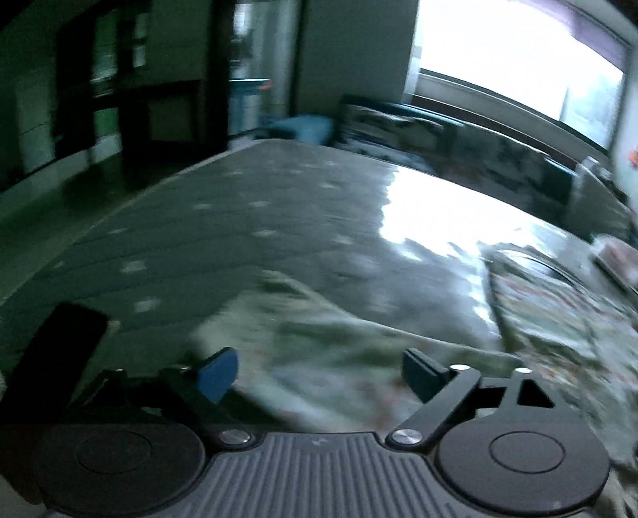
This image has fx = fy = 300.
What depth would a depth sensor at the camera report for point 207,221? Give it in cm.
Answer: 32.6 cm.
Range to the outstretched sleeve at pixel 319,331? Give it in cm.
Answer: 21.3 cm.
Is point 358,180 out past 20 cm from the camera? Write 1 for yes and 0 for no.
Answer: 1
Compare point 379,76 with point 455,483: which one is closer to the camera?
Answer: Point 455,483.
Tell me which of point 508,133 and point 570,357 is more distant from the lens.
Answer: Point 508,133.
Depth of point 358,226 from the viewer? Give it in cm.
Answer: 35.5 cm.
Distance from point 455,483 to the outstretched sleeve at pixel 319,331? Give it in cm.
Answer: 17.4 cm.
